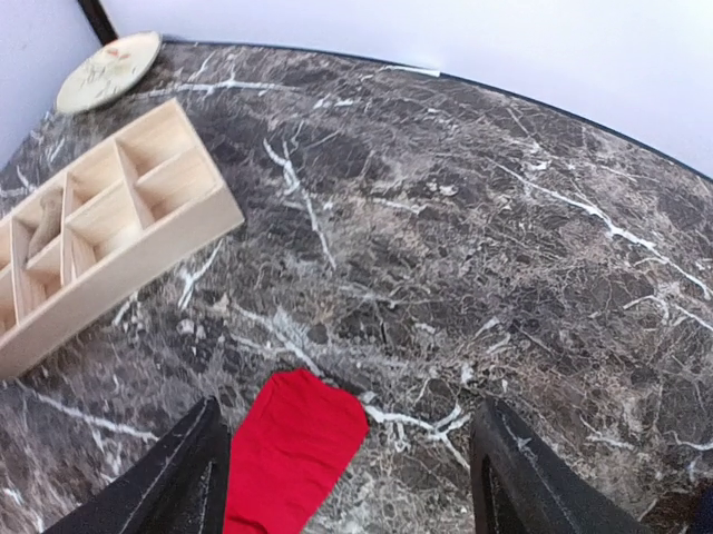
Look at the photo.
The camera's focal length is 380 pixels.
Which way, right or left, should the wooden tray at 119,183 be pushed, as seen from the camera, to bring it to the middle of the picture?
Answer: right
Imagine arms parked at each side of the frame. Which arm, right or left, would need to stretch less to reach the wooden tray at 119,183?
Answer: left
